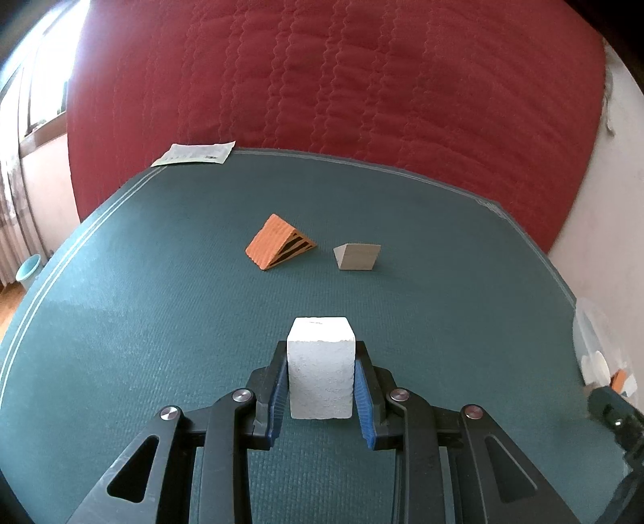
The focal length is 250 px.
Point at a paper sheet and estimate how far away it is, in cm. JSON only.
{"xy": [194, 153], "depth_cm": 36.6}
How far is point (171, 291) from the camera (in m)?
0.16
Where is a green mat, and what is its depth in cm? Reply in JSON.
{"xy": [161, 282], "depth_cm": 16.6}
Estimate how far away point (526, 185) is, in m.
0.52
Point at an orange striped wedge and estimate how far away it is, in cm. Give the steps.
Pixel: (277, 241)
Edge pixels: (263, 270), (295, 228)
Size in pixels = √((295 − 263)² + (270 − 228)²) = 53 px
Real size ≈ 4.1 cm
Depth = focal length × real size / size in pixels = 250 × 4.1 / 53 = 19.3 cm
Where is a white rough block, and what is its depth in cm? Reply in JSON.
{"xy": [320, 373], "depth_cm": 10.4}
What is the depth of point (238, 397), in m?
0.07
